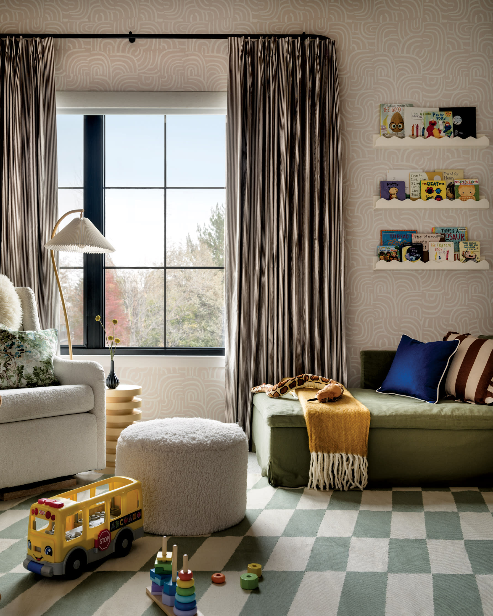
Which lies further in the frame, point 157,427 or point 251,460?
point 251,460

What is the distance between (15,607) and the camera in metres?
1.27

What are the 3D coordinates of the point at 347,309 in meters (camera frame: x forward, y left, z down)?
(3.16, -0.65, 0.01)

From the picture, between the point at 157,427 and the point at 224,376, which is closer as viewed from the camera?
the point at 157,427

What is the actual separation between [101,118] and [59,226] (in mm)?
770

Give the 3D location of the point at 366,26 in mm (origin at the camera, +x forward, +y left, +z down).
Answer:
(3160, -770, -1804)

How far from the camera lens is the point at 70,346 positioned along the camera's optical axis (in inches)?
111

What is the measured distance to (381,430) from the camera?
2.27 m

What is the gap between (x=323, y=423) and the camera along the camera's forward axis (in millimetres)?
2230

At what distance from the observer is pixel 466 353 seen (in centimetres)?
257

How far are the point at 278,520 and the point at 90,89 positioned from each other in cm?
281

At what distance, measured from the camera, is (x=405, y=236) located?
3131mm

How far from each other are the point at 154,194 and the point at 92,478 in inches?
71.6

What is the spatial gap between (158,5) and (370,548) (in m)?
3.26

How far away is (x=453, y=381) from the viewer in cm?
254

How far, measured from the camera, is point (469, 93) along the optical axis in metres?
3.15

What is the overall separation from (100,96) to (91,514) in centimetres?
259

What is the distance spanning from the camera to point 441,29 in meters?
3.15

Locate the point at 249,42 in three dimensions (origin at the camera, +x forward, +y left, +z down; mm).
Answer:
(3066, -17, -1651)

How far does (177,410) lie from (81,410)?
3.13ft
